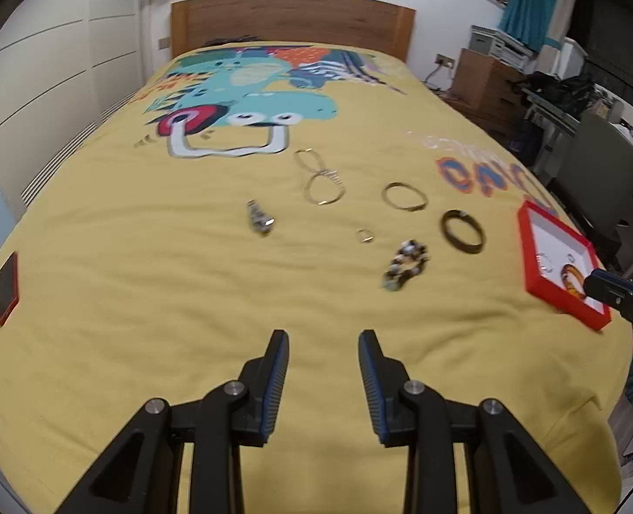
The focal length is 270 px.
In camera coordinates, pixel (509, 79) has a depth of 1.158 m.
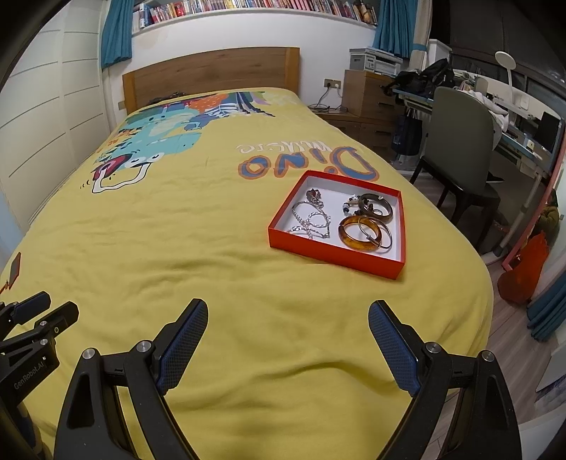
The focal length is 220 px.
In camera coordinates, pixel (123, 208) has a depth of 0.402 m.
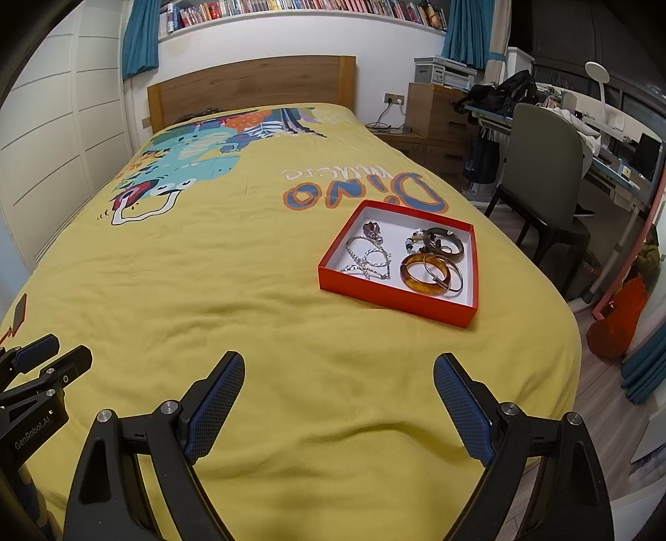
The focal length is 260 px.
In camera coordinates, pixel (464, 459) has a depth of 0.173 m.
